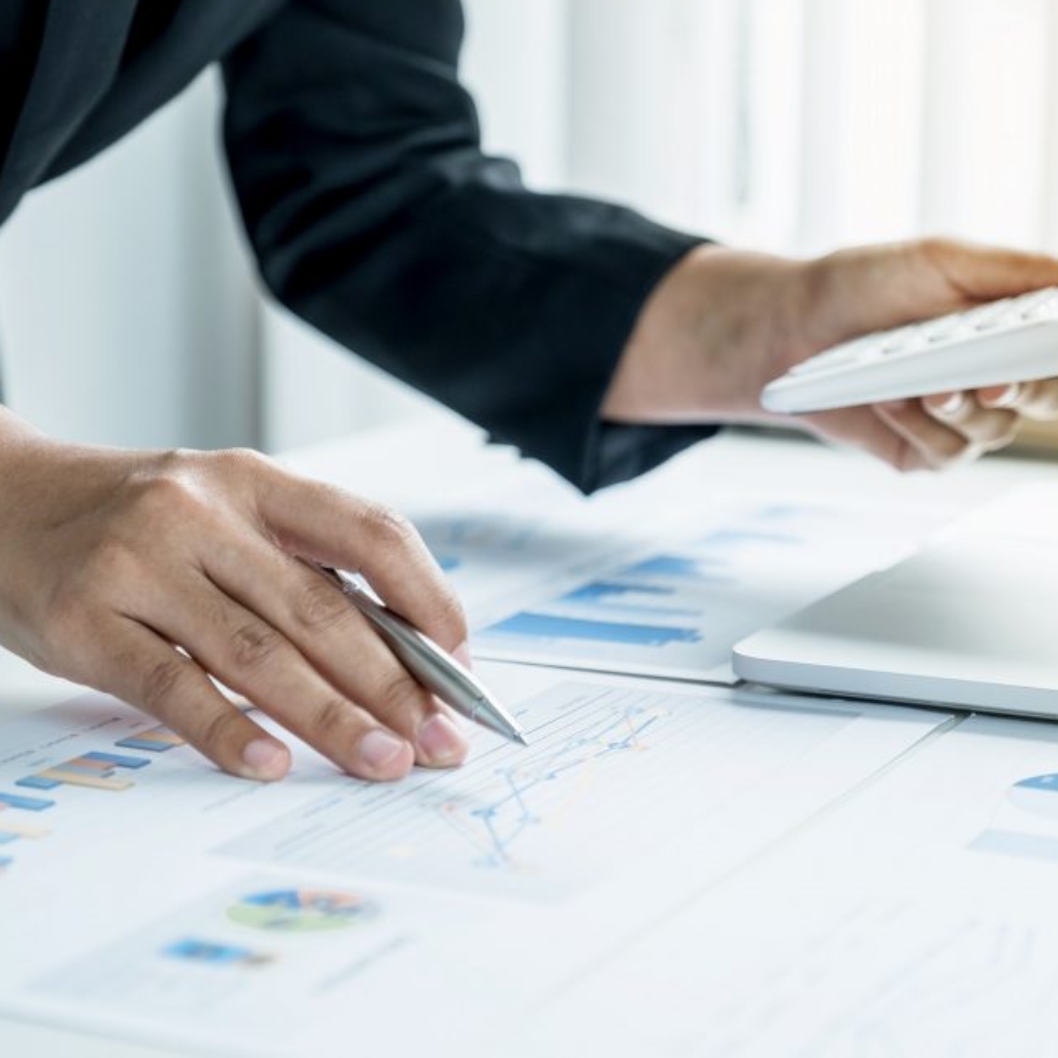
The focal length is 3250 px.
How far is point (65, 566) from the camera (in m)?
0.882
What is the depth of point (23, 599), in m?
0.886
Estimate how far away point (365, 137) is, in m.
1.253
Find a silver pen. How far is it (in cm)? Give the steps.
Position in the image: (431, 662)
Edges: (309, 563), (527, 745)
Apparent span = √((527 − 309)² + (745 − 563)²) = 284 px
True span ≈ 7.7 cm
Depth = focal length × true span ÷ apparent span = 3250 × 7.7 ÷ 284 = 88.1 cm
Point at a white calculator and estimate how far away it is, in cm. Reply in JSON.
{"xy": [1019, 337], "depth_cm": 97.2}
